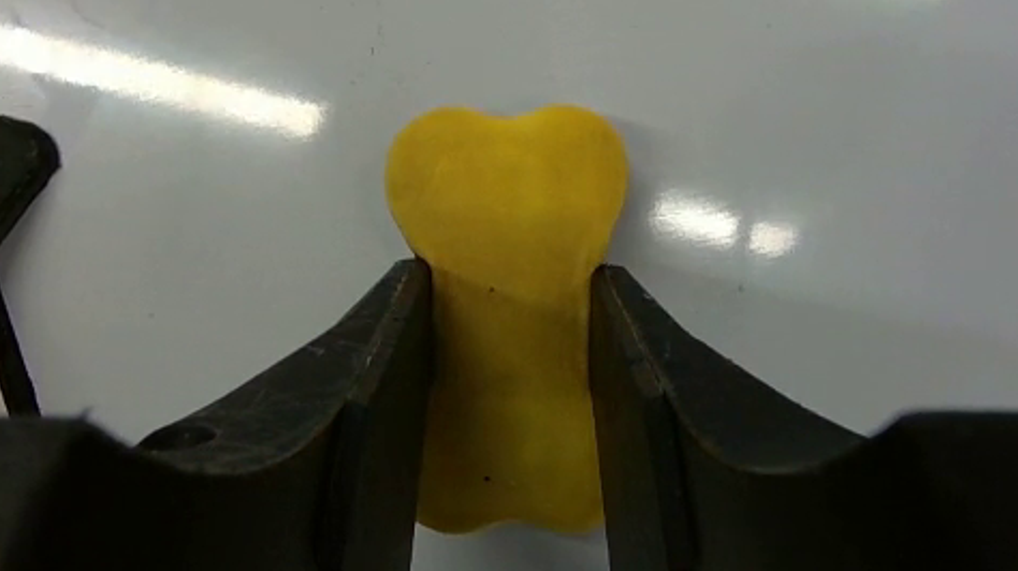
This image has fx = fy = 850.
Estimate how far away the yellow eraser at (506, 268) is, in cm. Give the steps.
True span ≈ 6.9 cm
Opposite edges: (506, 116), (506, 522)
Span in pixels = 522 - 116 = 406 px
Distance from the camera = focal length * true span / span in pixels = 850 * 6.9 / 406 = 14.4 cm
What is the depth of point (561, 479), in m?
0.144
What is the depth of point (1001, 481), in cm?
3.3
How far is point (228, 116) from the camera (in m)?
0.167
